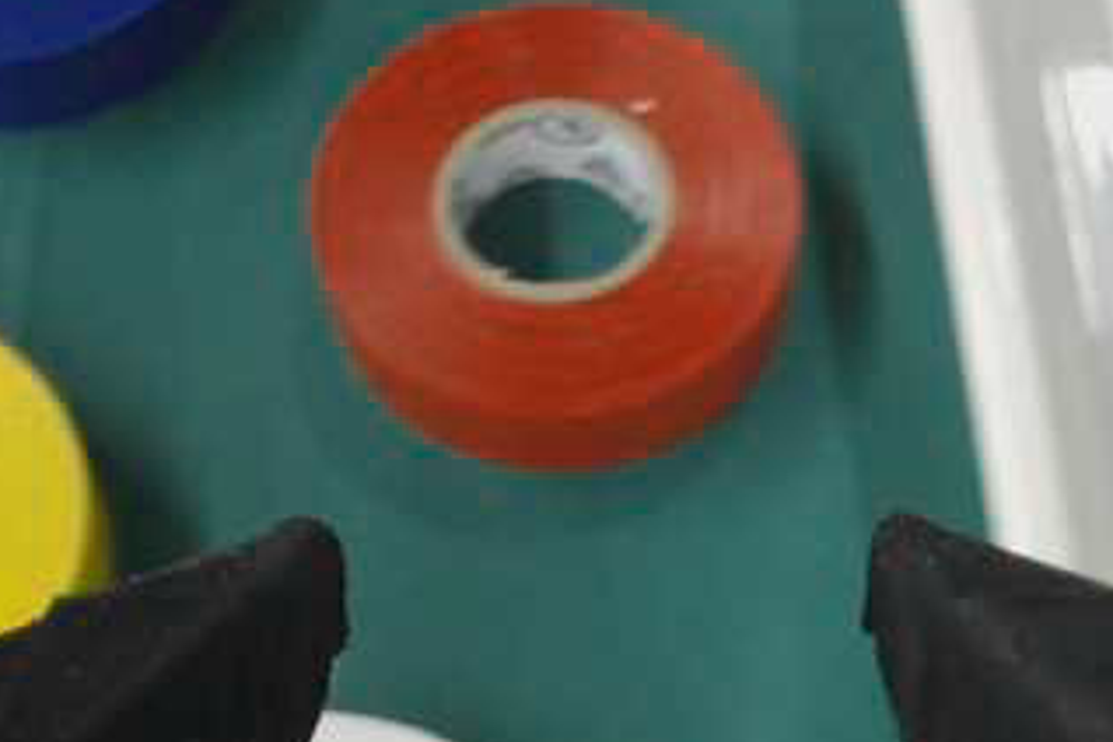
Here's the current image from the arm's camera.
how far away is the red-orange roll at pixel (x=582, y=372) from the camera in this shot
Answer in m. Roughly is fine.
0.33 meters
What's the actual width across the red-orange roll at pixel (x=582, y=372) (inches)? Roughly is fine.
3 inches
